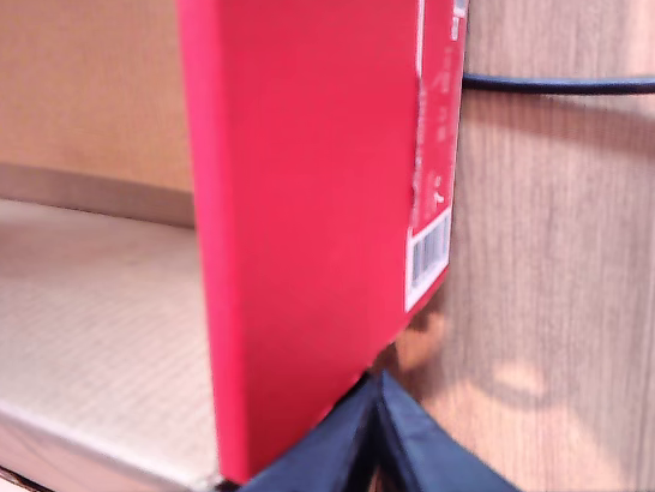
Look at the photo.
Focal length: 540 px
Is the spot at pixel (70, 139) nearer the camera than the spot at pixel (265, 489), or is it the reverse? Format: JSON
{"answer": "spot at pixel (265, 489)"}
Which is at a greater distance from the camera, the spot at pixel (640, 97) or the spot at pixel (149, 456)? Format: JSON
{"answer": "spot at pixel (640, 97)"}
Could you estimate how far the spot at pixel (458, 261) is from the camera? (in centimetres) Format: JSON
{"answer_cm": 18.4}
